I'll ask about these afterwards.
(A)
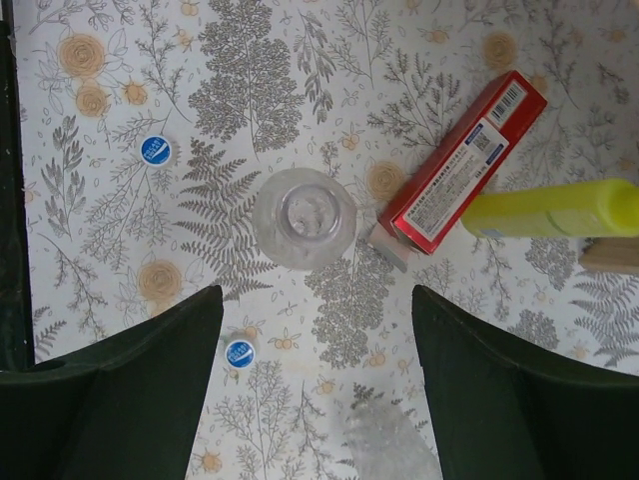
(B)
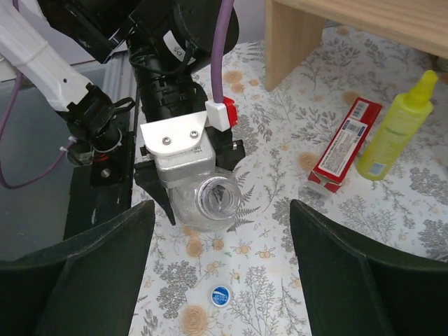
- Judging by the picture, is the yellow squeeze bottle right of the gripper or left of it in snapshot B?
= right
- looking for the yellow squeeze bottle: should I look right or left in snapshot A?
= right
